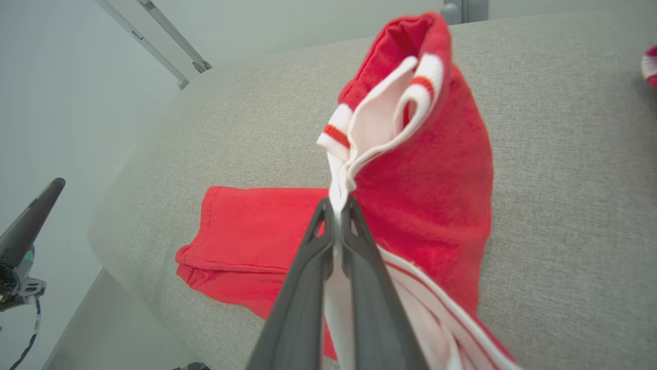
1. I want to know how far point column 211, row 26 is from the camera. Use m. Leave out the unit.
0.862
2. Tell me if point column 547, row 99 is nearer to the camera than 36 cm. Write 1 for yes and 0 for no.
1
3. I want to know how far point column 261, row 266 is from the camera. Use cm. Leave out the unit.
23.3
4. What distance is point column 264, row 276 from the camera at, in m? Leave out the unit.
0.231
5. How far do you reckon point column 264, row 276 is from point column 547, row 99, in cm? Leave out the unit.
29.2
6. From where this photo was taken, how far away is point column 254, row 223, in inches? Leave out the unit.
10.4
